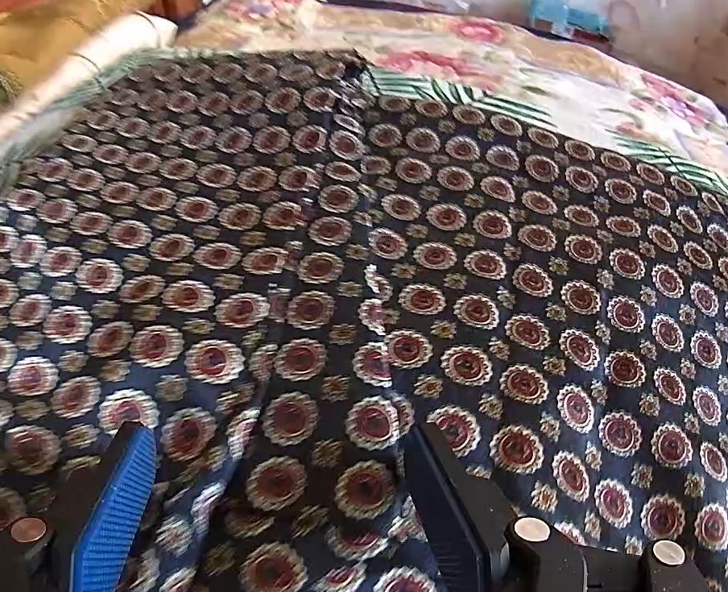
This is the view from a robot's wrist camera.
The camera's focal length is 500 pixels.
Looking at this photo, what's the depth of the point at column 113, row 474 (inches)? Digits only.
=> 3.3
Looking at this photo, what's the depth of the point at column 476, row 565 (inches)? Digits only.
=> 2.9
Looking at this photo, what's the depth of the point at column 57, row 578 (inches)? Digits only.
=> 2.3
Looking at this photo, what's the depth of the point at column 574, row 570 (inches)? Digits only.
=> 2.6
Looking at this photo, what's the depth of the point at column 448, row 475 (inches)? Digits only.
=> 3.7
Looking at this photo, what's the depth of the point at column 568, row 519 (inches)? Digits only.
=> 5.1
